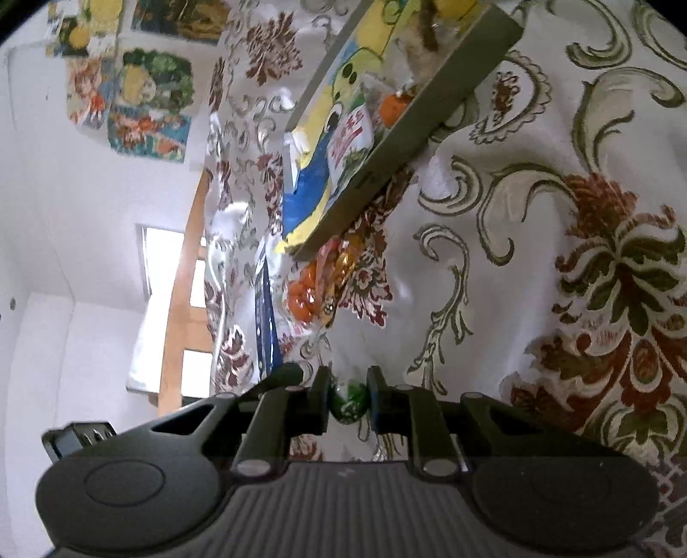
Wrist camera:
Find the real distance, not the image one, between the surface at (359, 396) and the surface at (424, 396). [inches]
Approximately 1.4 inches.
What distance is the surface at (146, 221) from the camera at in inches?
Close to 56.2 inches.
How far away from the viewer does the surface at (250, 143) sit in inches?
Approximately 21.6 inches.
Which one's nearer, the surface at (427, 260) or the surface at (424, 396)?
The nearer one is the surface at (424, 396).
